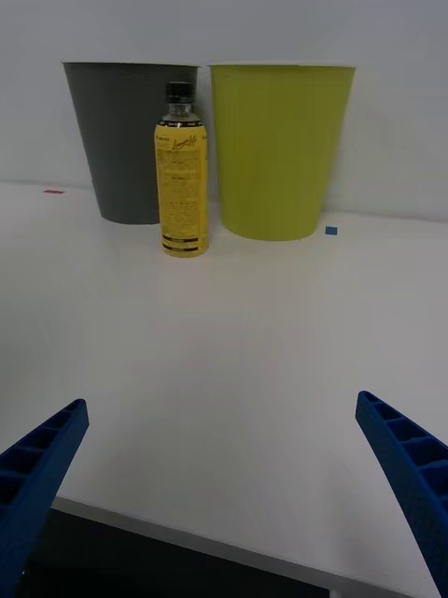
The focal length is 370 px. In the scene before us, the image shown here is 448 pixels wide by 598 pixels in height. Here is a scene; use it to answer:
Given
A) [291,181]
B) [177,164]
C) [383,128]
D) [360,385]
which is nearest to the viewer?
[360,385]

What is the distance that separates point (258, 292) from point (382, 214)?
1.292ft

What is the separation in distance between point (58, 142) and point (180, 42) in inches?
12.83

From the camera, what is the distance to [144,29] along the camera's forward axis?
59.1 cm

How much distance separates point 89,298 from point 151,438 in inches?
8.09

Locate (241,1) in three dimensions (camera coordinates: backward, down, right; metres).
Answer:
(-0.546, -0.450, 0.028)

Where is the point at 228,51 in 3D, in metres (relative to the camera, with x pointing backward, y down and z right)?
(-0.587, -0.401, 0.009)

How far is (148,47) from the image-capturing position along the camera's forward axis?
605mm

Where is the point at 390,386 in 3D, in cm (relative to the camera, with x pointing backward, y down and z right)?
(-29.6, 7.0, 13.6)

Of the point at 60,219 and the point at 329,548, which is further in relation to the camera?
the point at 60,219

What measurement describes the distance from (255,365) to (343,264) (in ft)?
0.803

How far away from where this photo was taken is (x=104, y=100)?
19.23 inches

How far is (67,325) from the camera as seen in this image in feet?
1.174

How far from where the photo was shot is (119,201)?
585 millimetres

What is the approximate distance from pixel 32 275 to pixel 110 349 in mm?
190

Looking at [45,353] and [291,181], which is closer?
[45,353]

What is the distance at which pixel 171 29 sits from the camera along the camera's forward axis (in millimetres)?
584

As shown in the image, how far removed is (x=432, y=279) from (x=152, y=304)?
0.348 metres

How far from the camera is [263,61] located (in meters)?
0.583

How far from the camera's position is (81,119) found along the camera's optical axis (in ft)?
1.723

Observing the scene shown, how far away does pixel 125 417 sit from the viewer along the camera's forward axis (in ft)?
0.866

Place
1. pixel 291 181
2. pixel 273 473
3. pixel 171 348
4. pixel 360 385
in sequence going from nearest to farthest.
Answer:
pixel 273 473
pixel 360 385
pixel 171 348
pixel 291 181

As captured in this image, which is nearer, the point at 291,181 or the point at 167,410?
the point at 167,410
